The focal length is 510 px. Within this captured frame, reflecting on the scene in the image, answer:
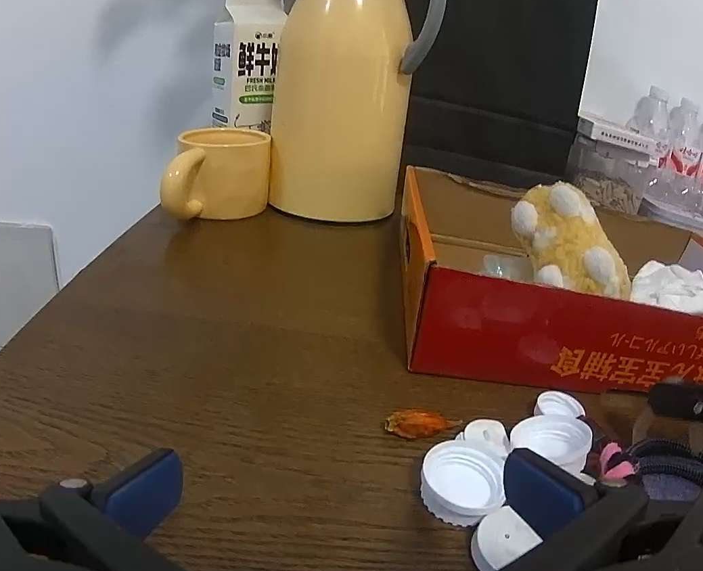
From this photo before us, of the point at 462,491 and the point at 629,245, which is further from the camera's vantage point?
the point at 629,245

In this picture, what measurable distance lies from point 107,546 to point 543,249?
0.928 feet

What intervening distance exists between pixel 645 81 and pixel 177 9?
28.26 inches

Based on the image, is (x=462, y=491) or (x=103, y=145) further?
(x=103, y=145)

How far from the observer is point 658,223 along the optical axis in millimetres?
466

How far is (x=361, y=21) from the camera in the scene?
428 mm

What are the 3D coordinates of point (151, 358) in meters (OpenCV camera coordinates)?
(-0.118, 0.042, 0.280)

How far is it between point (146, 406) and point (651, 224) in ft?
1.64

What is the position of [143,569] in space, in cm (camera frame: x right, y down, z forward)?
(-3.1, 4.2, 6.2)

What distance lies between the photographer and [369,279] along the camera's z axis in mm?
405

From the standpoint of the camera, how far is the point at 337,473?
0.726 ft

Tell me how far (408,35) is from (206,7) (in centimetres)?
37.7

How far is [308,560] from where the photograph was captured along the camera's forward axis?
177mm

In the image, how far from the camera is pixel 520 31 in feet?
1.78

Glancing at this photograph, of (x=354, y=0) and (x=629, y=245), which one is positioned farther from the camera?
(x=629, y=245)

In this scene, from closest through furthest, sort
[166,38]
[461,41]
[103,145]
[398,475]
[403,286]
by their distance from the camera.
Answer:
1. [398,475]
2. [403,286]
3. [461,41]
4. [166,38]
5. [103,145]

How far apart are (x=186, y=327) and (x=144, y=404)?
0.257 feet

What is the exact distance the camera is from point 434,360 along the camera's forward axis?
11.47 inches

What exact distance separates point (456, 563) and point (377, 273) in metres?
0.27

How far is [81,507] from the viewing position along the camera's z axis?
0.258 ft

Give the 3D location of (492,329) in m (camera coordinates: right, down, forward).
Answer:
(0.079, 0.024, 0.276)

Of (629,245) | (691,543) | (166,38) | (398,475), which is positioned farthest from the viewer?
(166,38)

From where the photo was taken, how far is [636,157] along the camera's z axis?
557mm
